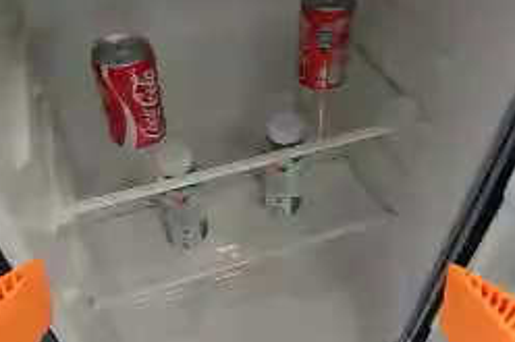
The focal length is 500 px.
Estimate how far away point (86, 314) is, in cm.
52.6
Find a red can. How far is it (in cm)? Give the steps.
Position in the image: (123, 59)
Edge pixels: (119, 36), (138, 149)
Apparent span = √((138 − 119)² + (149 − 36)²) = 115 px
Physical span ≈ 11.0 cm
Depth = focal length × physical span ÷ apparent span = 500 × 11.0 ÷ 115 = 47.8 cm
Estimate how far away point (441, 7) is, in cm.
46.9
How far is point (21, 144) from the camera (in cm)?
38.8
